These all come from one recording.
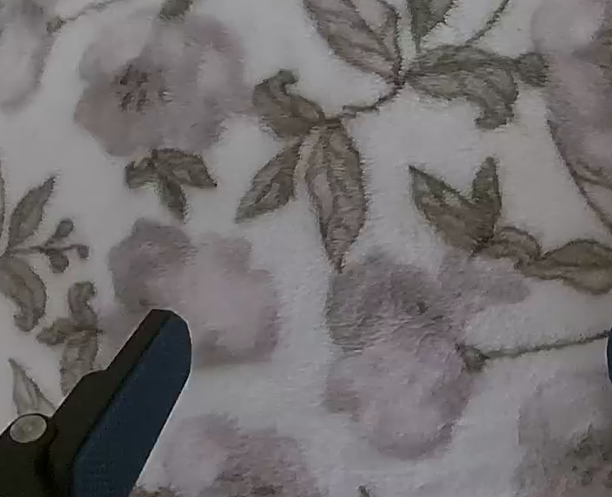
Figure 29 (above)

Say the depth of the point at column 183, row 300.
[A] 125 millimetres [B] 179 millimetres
[B] 179 millimetres
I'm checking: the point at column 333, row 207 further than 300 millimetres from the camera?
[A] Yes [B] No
[B] No
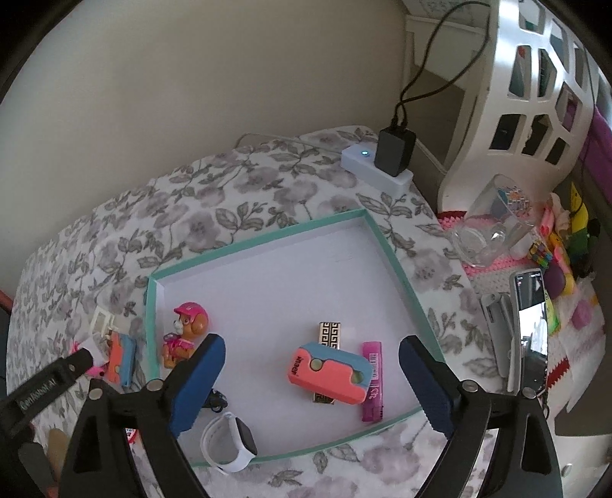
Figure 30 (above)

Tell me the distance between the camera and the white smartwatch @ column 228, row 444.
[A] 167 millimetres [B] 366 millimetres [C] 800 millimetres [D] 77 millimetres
[A] 167 millimetres
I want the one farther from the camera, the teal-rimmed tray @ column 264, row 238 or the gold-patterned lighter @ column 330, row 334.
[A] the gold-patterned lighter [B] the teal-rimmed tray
[B] the teal-rimmed tray
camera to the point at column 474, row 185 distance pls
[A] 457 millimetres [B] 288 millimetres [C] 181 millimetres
[B] 288 millimetres
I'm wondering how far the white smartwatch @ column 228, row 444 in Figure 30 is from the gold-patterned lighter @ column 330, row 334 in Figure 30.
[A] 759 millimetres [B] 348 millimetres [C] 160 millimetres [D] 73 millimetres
[C] 160 millimetres
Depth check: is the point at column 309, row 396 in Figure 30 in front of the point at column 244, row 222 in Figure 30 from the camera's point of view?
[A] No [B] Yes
[B] Yes
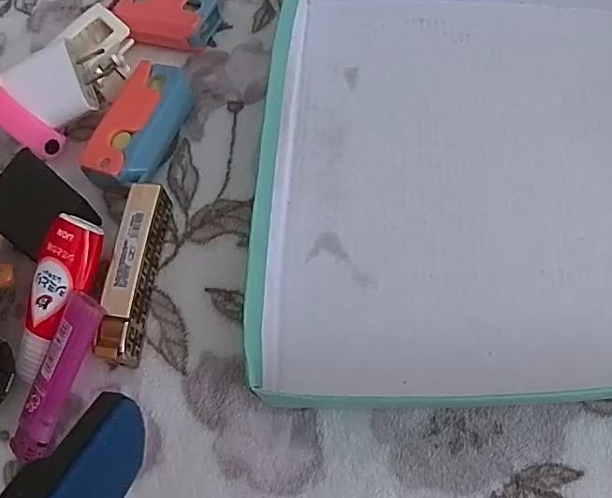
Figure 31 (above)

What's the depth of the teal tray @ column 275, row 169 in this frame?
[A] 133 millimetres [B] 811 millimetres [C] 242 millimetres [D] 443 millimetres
[C] 242 millimetres
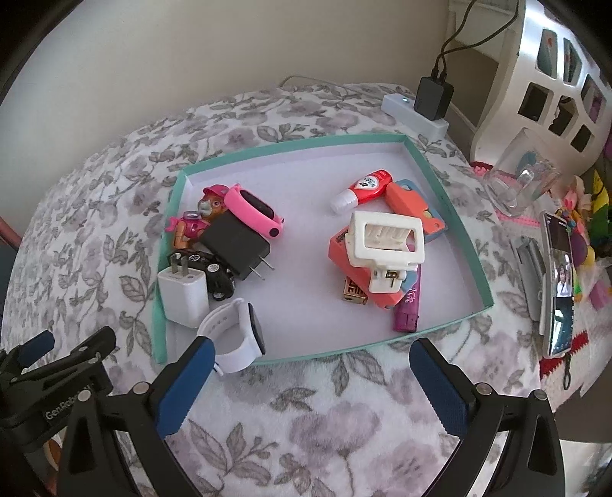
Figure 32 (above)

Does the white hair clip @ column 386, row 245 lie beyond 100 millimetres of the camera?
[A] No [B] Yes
[B] Yes
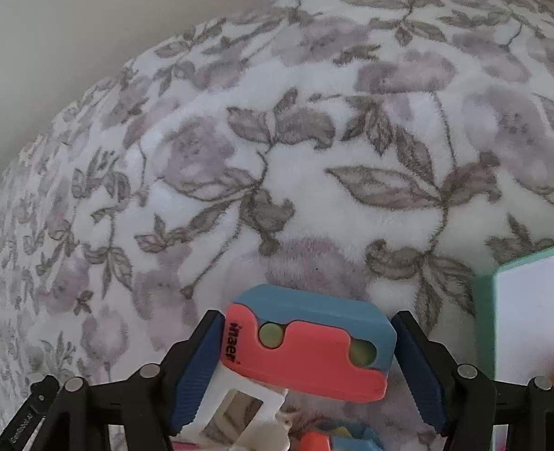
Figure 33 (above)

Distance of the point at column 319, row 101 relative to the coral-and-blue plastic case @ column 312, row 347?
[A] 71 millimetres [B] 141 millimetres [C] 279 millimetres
[B] 141 millimetres
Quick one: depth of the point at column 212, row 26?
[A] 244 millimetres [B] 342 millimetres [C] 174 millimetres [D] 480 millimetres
[A] 244 millimetres
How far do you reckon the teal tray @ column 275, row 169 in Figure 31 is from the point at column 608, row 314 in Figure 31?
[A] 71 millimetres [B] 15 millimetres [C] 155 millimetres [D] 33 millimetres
[C] 155 millimetres
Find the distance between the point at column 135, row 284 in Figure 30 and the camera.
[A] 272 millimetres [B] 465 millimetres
[A] 272 millimetres
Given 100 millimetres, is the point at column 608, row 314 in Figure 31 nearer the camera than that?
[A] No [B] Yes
[A] No
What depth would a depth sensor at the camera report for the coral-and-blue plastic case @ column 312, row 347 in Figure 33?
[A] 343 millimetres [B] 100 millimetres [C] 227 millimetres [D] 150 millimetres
[B] 100 millimetres
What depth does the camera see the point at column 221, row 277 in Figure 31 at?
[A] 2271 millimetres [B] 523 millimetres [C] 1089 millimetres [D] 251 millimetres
[D] 251 millimetres
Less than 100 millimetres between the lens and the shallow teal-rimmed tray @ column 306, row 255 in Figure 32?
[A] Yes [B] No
[B] No
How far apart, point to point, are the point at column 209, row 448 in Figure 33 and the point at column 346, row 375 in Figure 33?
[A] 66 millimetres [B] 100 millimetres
[A] 66 millimetres
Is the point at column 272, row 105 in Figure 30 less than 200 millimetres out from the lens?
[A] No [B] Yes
[A] No
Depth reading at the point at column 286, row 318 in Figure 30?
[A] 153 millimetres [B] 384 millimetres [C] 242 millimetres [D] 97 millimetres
[C] 242 millimetres
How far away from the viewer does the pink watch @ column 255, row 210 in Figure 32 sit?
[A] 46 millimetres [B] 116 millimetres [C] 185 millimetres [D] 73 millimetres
[C] 185 millimetres
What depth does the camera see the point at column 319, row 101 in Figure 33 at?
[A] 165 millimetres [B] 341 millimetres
[A] 165 millimetres
